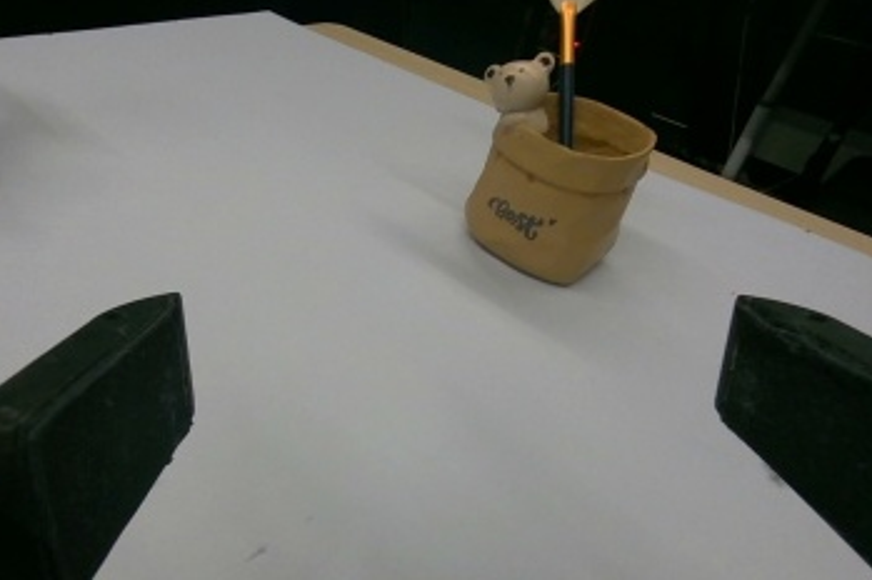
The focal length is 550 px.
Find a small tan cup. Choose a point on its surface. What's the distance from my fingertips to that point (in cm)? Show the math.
Where the fingertips would meet: pixel (449, 310), depth ~ 11.2 cm
Small tan cup: pixel (553, 191), depth ~ 25.9 cm
Forward = object depth - fingertip depth = 25.9 - 11.2 = 14.7 cm
Right of the fingertips ~ 6.1 cm
Down from the fingertips ~ -4.8 cm
Straight-line distance = sqrt(forward**2 + right**2 + down**2) = sqrt(14.7**2 + 6.1**2 + (-4.8)**2) = 16.6 cm
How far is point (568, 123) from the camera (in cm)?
28.0
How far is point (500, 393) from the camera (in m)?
0.23
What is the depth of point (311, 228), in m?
0.31
